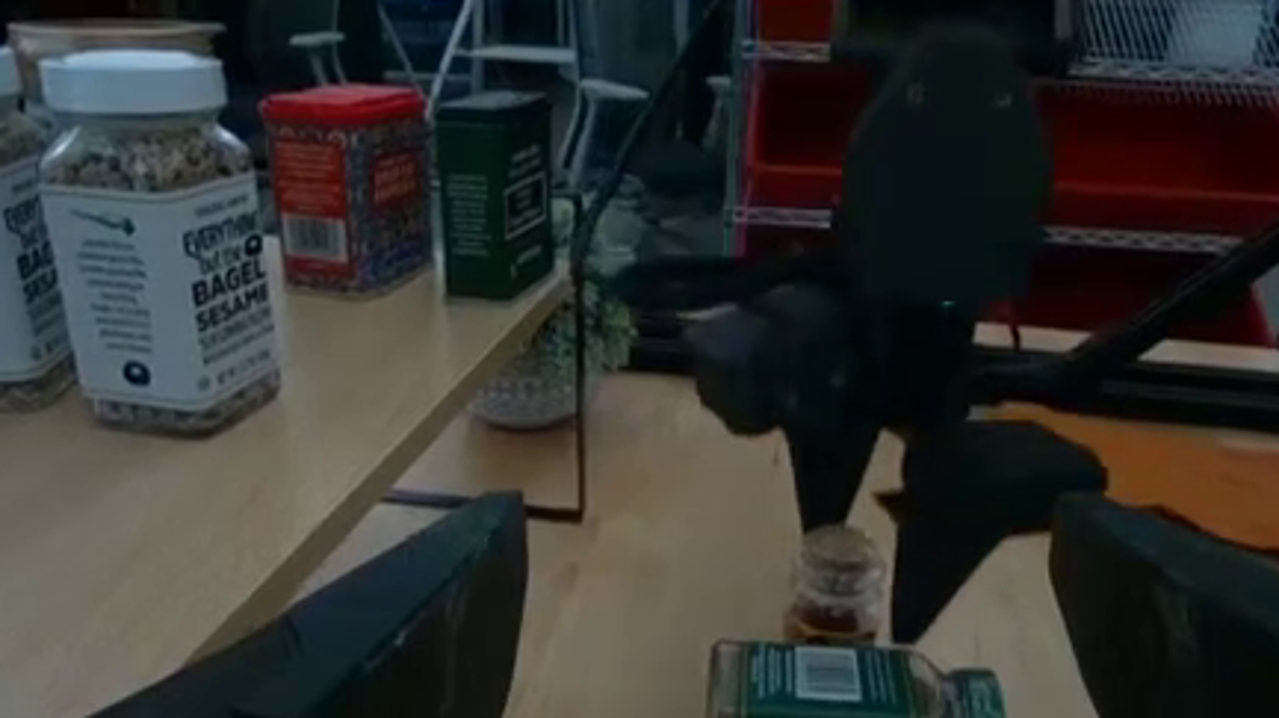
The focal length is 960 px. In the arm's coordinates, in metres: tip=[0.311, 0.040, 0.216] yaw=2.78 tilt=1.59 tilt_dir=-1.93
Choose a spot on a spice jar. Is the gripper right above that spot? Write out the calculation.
Spice jar: pixel (152, 202)
Where the gripper would land: below the picture
Gap right in the picture ≈ -0.160 m
Gap up in the picture ≈ 0.158 m
Picture right, in the arm's axes = (cos(yaw), sin(yaw)) = (cos(2.78), sin(2.78)) = (-0.935, 0.354)
Picture up, in the arm's axes = (-sin(yaw), cos(yaw)) = (-0.354, -0.935)
Move = gap right × picture right + gap up × picture up = -0.160 × (-0.935, 0.354) + 0.158 × (-0.354, -0.935) = (0.094, -0.204) m
Target = tip + move = (0.311, 0.040) + (0.094, -0.204) = (0.405, -0.164) m
Distance to move = √(0.094² + (-0.204)²) = 0.225 m
Lined up (within 0.02 m)? 0.225 ≥ 0.02, so no
